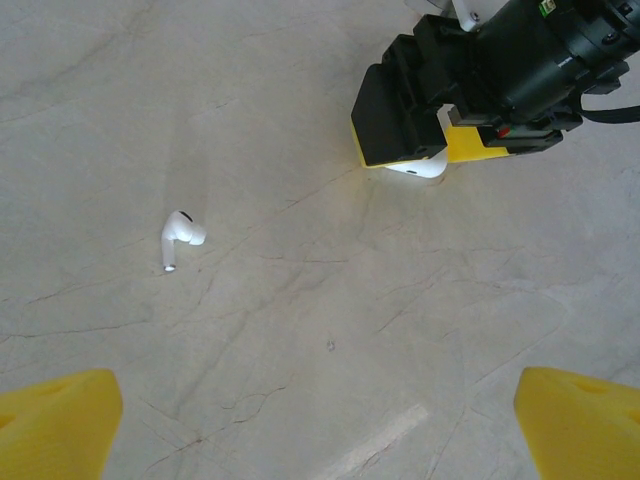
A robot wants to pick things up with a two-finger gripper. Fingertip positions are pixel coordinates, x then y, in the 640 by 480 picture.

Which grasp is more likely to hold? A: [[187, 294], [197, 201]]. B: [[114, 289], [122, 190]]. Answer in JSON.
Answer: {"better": "A", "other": "misses"}

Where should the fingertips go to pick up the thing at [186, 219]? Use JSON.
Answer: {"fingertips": [[150, 222], [215, 246]]}

